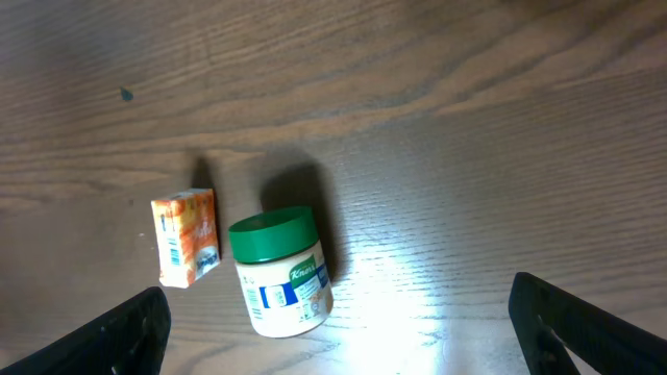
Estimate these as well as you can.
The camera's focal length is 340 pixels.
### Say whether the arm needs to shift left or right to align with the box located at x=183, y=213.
left

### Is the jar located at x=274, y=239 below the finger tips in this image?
no

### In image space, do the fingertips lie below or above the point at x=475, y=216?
below

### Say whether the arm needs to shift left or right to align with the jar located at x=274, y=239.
left

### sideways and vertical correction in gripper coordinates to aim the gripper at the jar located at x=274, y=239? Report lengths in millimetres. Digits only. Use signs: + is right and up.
[-39, -58]

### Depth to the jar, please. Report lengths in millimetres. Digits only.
231

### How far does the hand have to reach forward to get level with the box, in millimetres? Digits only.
168

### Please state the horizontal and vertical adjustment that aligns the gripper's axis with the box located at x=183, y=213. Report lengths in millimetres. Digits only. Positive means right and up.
[-121, -63]

